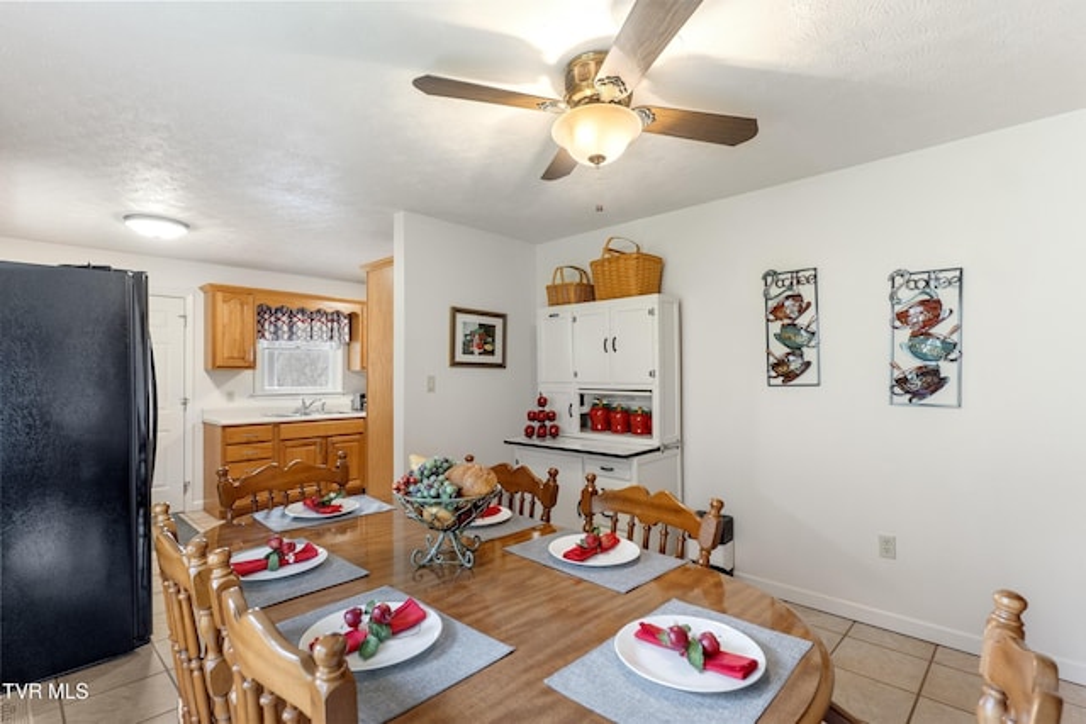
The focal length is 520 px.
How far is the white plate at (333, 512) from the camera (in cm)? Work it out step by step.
Opposite edges: (284, 511), (359, 505)
Physical span ≈ 28.2 cm
Apparent span = √((359 - 284)² + (511 - 505)²) = 75 px
Distance = focal length × physical span / apparent span = 520 × 28.2 / 75 = 195.5 cm
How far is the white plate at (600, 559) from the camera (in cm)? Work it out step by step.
Opposite edges: (548, 546), (640, 555)
Physical span ≈ 27.1 cm
Apparent span = √((640 - 548)² + (555 - 546)²) = 92 px
Distance = focal length × physical span / apparent span = 520 × 27.1 / 92 = 153.2 cm
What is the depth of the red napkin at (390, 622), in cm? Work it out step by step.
Opposite edges: (344, 635), (427, 614)
Physical span ≈ 17.7 cm
Apparent span = √((427 - 344)² + (635 - 614)²) = 86 px
Distance = focal length × physical span / apparent span = 520 × 17.7 / 86 = 107.0 cm
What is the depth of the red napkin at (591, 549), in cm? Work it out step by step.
Opposite edges: (563, 559), (615, 535)
Physical span ≈ 16.6 cm
Apparent span = √((615 - 563)² + (559 - 535)²) = 57 px
Distance = focal length × physical span / apparent span = 520 × 16.6 / 57 = 151.4 cm
